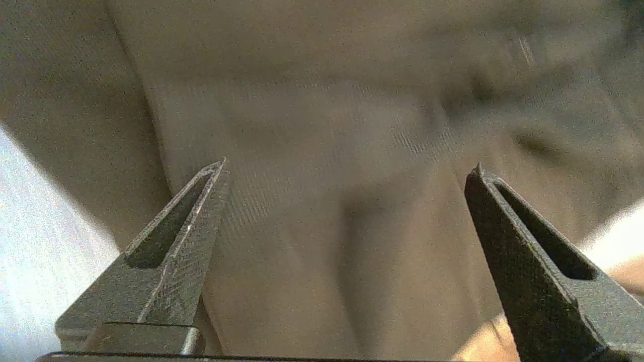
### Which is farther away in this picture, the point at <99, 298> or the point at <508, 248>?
point at <508, 248>

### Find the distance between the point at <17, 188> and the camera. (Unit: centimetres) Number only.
14.1

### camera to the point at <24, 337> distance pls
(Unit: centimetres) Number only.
14.6

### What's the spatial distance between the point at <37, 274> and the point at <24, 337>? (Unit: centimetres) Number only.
2.8

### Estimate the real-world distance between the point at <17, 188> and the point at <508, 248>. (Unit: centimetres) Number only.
18.9

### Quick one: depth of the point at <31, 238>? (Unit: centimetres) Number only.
14.4

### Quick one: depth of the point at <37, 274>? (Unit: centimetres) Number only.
14.6

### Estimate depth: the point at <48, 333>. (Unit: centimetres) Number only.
14.8

